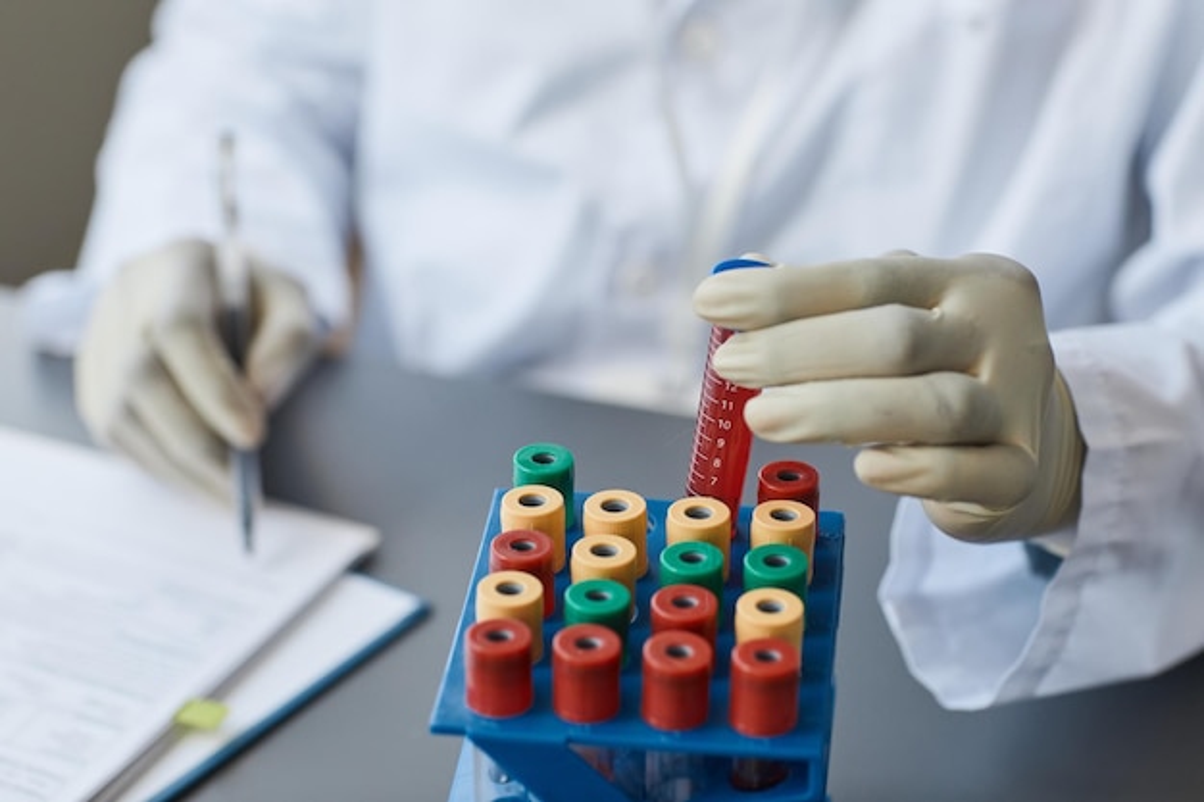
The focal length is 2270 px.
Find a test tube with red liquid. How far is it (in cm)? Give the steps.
Position in the image: (722, 426)
Edge pixels: (729, 260), (731, 533)
Size in pixels = √((731 - 729)² + (533 - 260)²) = 273 px
Real size ≈ 7.4 cm
Depth = focal length · real size / size in pixels = 2270 · 7.4 / 273 = 61.5 cm
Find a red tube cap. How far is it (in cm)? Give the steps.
Position in the image: (497, 668)
Edge pixels: (497, 618), (499, 718)
Size in pixels = √((499 - 497)² + (718 - 618)²) = 100 px
Real size ≈ 2.4 cm
Depth = focal length · real size / size in pixels = 2270 · 2.4 / 100 = 54.5 cm
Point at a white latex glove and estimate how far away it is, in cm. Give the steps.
Position in the image: (910, 381)
Edge pixels: (710, 277), (1079, 466)
Size in pixels = √((1079 - 710)² + (466 - 277)²) = 415 px
Real size ≈ 11.2 cm
Depth = focal length · real size / size in pixels = 2270 · 11.2 / 415 = 61.3 cm
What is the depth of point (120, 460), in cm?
87.8
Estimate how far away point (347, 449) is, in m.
0.880
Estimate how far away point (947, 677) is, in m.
0.725
